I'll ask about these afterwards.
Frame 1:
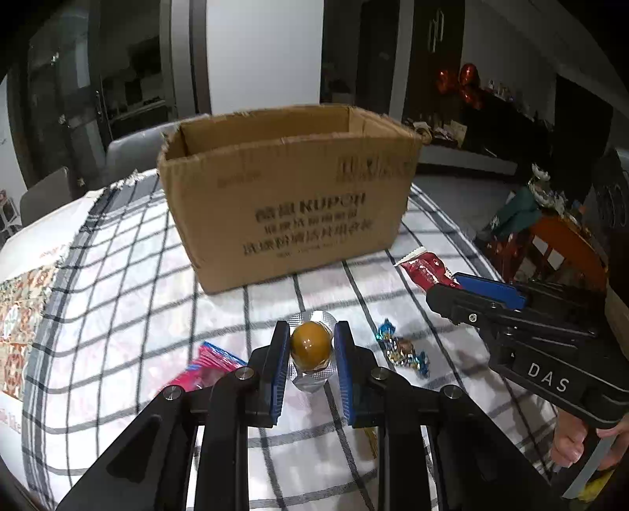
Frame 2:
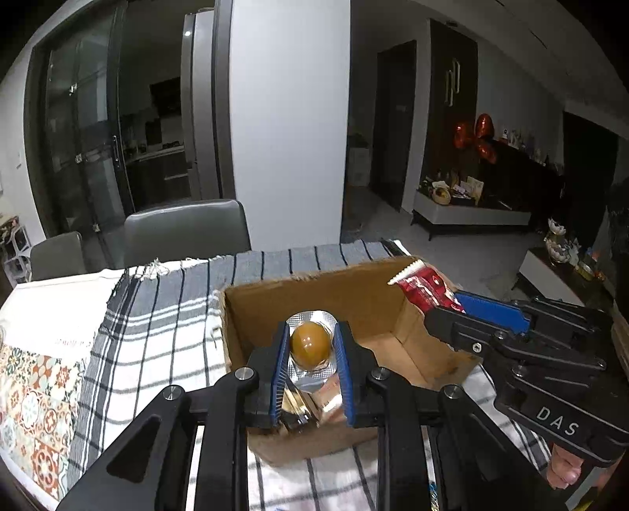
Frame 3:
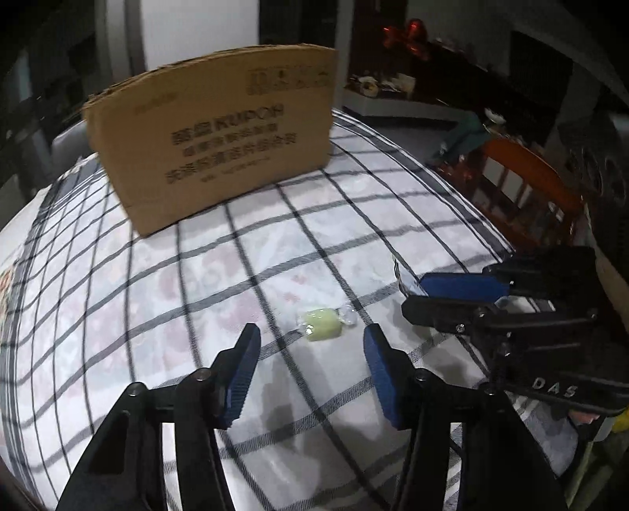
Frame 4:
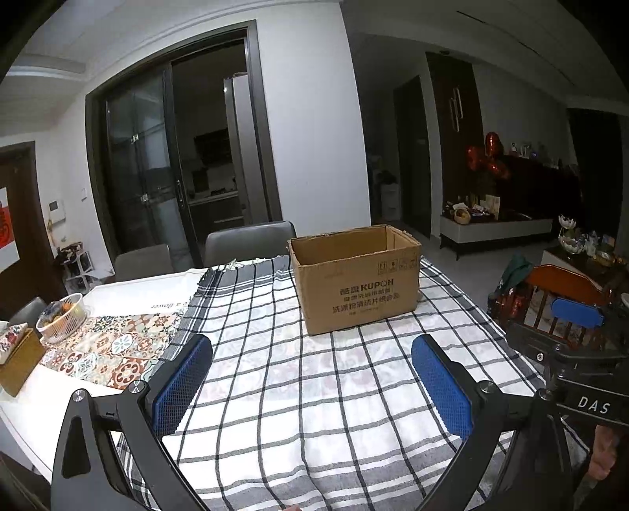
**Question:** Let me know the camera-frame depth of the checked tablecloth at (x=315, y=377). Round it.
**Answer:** roughly 36 centimeters

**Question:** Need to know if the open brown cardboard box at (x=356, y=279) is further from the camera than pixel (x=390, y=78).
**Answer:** nope

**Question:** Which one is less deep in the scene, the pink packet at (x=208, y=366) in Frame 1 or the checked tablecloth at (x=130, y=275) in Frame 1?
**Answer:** the pink packet

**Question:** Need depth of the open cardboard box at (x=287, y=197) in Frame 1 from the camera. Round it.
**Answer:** roughly 19 centimeters

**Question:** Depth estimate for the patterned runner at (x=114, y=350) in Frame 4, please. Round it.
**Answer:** roughly 44 centimeters

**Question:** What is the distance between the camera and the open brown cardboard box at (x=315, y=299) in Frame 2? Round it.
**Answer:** roughly 26 centimeters

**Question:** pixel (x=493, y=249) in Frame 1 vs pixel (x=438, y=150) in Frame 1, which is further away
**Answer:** pixel (x=438, y=150) in Frame 1

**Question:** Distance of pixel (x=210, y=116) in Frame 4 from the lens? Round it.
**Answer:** roughly 293 centimeters

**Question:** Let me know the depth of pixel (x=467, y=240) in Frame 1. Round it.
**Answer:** roughly 32 centimeters

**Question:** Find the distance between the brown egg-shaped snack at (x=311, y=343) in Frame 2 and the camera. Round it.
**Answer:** roughly 12 centimeters

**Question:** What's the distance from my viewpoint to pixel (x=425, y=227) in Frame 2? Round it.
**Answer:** roughly 231 centimeters

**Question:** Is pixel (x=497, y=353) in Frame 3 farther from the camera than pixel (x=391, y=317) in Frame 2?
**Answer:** nope

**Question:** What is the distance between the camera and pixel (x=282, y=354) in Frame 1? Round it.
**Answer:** roughly 9 centimeters

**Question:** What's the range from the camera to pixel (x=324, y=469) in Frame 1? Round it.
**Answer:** roughly 14 centimeters

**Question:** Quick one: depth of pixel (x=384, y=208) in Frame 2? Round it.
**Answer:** roughly 278 centimeters

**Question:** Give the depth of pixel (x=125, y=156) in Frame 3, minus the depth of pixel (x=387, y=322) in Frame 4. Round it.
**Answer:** -33 centimeters

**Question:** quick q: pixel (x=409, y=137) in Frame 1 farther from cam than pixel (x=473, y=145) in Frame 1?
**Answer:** nope

